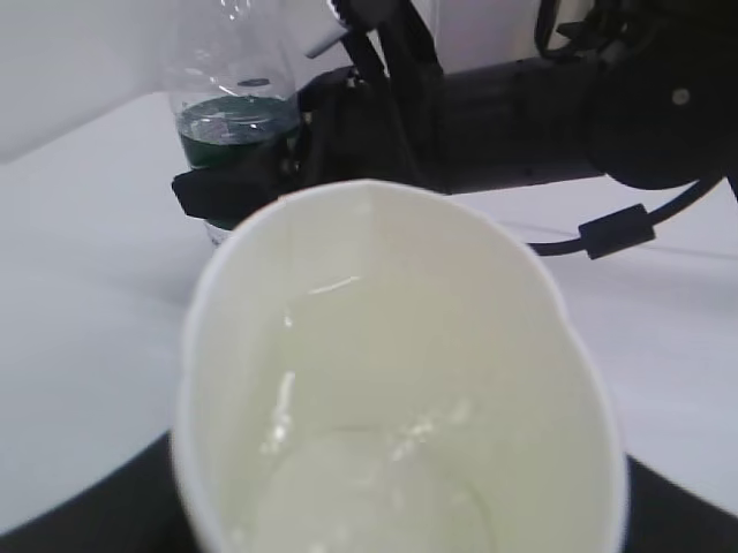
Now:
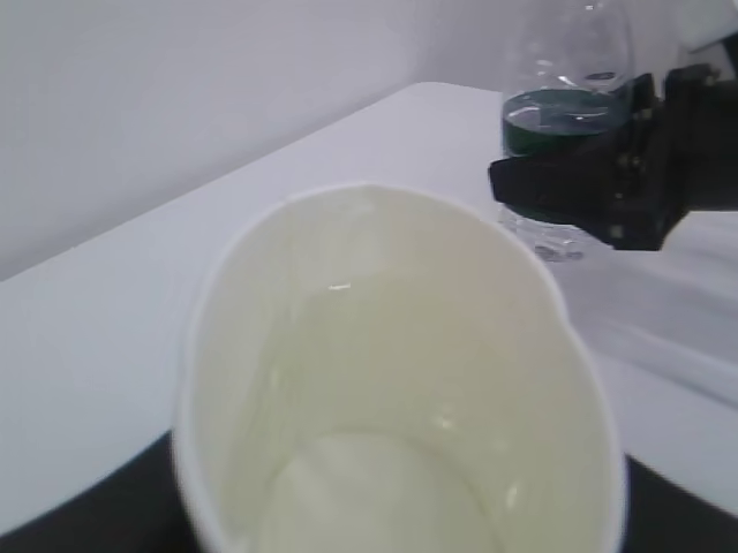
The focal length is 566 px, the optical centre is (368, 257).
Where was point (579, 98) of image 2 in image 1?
[244, 105]
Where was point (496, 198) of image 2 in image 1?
[187, 213]
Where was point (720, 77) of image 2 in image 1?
[360, 79]
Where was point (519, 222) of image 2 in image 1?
[225, 234]
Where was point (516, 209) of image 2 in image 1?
[213, 222]
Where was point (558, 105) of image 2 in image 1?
[228, 114]
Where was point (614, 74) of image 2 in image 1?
[268, 80]
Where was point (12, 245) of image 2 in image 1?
out of view
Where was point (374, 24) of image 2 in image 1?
[80, 33]
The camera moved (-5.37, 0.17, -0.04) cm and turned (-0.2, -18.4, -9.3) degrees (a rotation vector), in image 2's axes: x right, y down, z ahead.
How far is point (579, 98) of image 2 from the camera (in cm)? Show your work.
Match in image 1: (244, 105)
Lens distortion: small
With the camera's turn undone = (244, 105) rotated by (0.2, 18.4, 9.3) degrees = (453, 101)
Disparity in x = 453 - 579 = -126 px
Pixels from centre = 453 - 368 = 85 px
Depth = (focal length × move right - pixels from centre × move ahead) / disparity = (566 × (-5.37) - 85 × (-0.04)) / (-126) = (-3039.42 - (-3.4)) / (-126) = -3036.02 / (-126) = 24.1 cm
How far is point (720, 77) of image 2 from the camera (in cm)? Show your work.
Match in image 1: (360, 79)
Lens distortion: small
With the camera's turn undone = (360, 79) rotated by (0.2, 18.4, 9.3) degrees = (578, 83)
Disparity in x = 578 - 720 = -142 px
Pixels from centre = 578 - 368 = 210 px
Depth = (focal length × move right - pixels from centre × move ahead) / disparity = (566 × (-5.37) - 210 × (-0.04)) / (-142) = (-3039.42 - (-8.4)) / (-142) = -3031.02 / (-142) = 21.3 cm
